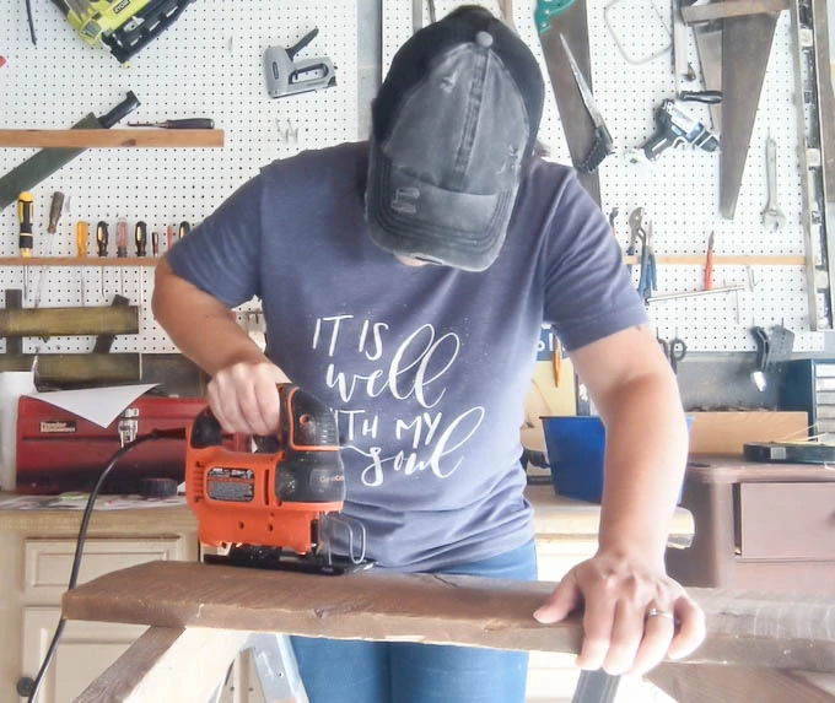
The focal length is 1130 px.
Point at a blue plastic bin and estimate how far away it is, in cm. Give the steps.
Position in the image: (577, 455)
Edges: (569, 417), (587, 501)
Size in the image = sqrt((587 - 569)**2 + (501 - 417)**2) = 86 px
Actual size ~ 15.8 cm
Depth = focal length * actual size / size in the image = 1130 * 15.8 / 86 = 207.6 cm
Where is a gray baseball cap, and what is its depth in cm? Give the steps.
Position in the image: (452, 141)
Edges: (425, 259), (481, 9)
Size in the image = sqrt((481 - 425)**2 + (259 - 9)**2) = 256 px
Actual size ~ 29.9 cm
Depth = focal length * actual size / size in the image = 1130 * 29.9 / 256 = 132.0 cm
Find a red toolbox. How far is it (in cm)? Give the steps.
Position in the image: (93, 445)
Edges: (17, 455), (184, 438)
Size in the image = sqrt((184 - 17)**2 + (455 - 438)**2) = 168 px
Actual size ~ 31.5 cm
Depth = focal length * actual size / size in the image = 1130 * 31.5 / 168 = 211.9 cm
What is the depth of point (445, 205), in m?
1.314
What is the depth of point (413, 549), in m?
1.426
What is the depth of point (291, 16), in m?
2.521
